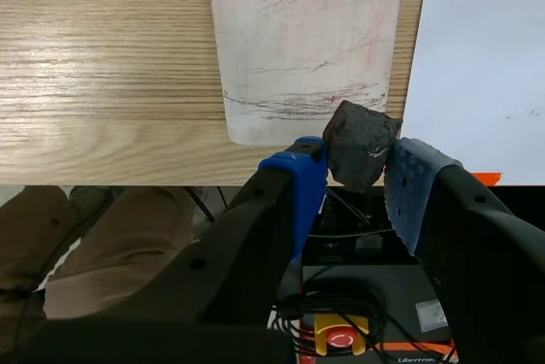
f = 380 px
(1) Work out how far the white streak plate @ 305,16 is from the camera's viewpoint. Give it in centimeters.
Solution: approx. 12.5 cm
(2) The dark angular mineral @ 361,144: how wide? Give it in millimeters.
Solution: approx. 23 mm
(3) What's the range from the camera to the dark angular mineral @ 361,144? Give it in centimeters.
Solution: approx. 12.4 cm
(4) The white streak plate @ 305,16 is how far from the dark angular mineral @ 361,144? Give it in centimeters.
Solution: approx. 4.5 cm
